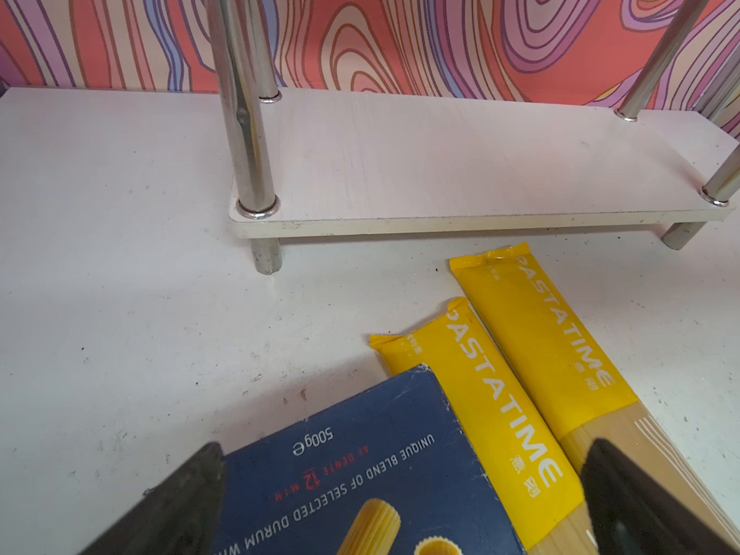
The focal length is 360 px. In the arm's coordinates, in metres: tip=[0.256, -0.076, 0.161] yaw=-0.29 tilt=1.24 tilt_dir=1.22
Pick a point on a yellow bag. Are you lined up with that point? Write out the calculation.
Yellow bag: pixel (583, 396)
Where the gripper would land if it went straight down: (366, 532)
Offset right in the image ~ 0.153 m
Offset up in the image ~ 0.083 m
Image right, in the arm's axes = (cos(yaw), sin(yaw)) = (cos(-0.29), sin(-0.29)) = (0.958, -0.286)
Image up, in the arm's axes = (-sin(yaw), cos(yaw)) = (0.286, 0.958)
Move = offset right * image right + offset up * image up = 0.153 * (0.958, -0.286) + 0.083 * (0.286, 0.958) = (0.170, 0.036) m
New position = tip + move = (0.256, -0.076) + (0.170, 0.036) = (0.426, -0.040) m
Distance to move = sqrt(0.170**2 + 0.036**2) = 0.174 m
Lined up (within 0.02 m)? 0.174 >= 0.02, so no
